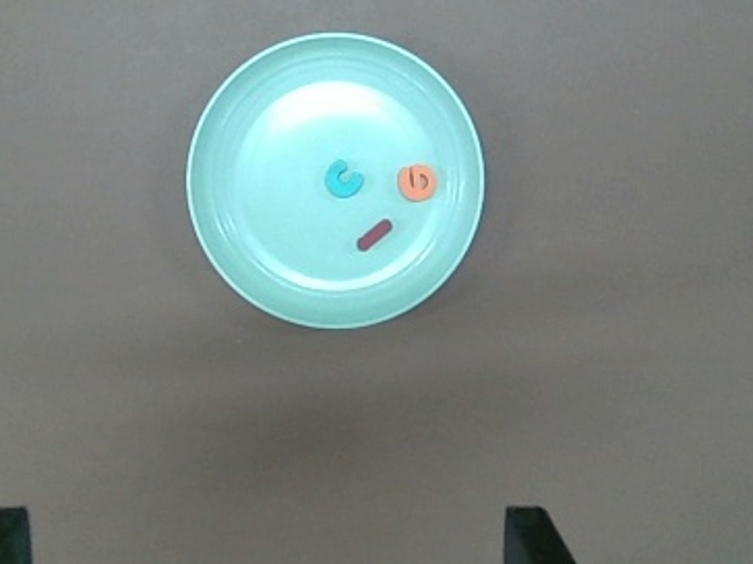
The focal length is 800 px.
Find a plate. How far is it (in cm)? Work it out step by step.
Position in the image: (336, 170)
Edges: (187, 180), (483, 180)
Apparent size = 483 - 187 = 296 px
True size ≈ 19.6 cm
Depth = focal length · true size / apparent size = 800 · 19.6 / 296 = 53.0 cm
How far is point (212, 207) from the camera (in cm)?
54.3
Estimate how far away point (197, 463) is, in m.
0.580
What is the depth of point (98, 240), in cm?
56.4
